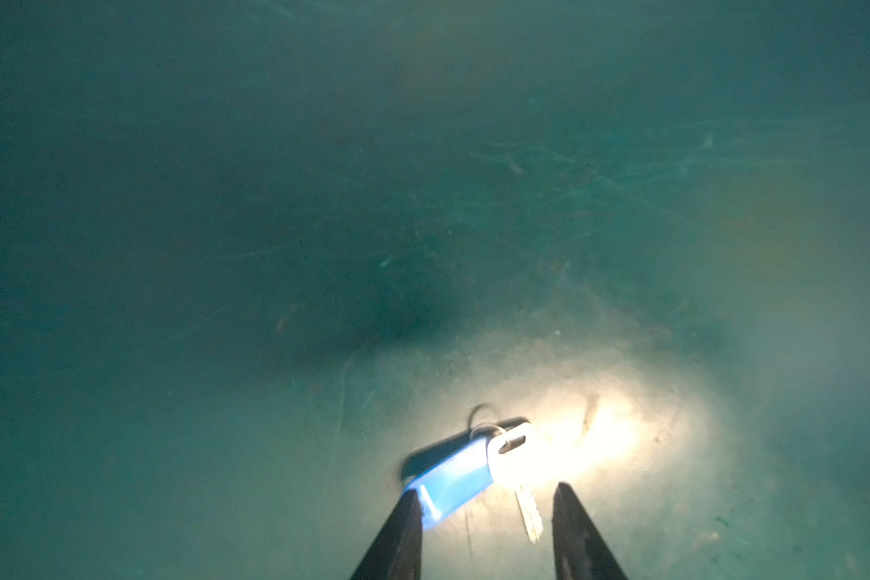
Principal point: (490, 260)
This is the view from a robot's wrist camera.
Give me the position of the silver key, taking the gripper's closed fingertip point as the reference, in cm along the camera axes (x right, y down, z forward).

(1.3, 1.0, 6.6)

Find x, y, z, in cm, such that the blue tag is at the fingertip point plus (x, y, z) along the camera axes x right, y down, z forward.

(-1.4, 2.3, 6.1)

